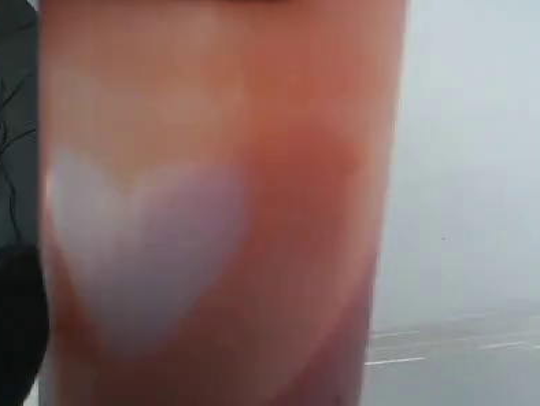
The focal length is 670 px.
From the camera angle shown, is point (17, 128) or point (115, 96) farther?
point (17, 128)

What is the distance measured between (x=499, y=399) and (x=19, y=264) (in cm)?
26.4

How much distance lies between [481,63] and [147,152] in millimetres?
440

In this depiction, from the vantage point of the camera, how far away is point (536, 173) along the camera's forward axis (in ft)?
1.302

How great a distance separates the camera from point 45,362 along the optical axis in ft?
0.384

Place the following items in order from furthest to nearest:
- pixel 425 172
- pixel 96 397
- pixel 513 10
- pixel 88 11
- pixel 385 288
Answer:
pixel 513 10 → pixel 425 172 → pixel 385 288 → pixel 96 397 → pixel 88 11

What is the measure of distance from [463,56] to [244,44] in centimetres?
44.9

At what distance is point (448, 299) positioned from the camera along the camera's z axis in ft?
1.193

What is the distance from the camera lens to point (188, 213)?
95mm

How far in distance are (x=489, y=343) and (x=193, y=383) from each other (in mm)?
264

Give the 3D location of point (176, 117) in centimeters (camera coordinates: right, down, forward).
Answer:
(-1.3, -1.2, 9.0)

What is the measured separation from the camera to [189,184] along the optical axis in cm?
9.4

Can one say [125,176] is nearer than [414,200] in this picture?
Yes

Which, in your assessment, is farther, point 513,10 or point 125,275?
point 513,10

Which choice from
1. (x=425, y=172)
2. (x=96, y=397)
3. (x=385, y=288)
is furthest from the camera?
(x=425, y=172)

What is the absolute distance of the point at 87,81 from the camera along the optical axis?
93mm

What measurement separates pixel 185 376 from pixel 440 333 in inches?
10.60

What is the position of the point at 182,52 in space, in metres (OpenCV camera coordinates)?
(-0.011, -0.020, 0.087)

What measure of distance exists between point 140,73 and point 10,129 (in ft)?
7.886

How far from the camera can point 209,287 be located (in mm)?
100

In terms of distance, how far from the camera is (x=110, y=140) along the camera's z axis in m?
0.094

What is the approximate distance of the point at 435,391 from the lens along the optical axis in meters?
0.333

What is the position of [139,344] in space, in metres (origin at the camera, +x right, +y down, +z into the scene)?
(-0.019, 0.021, 0.104)
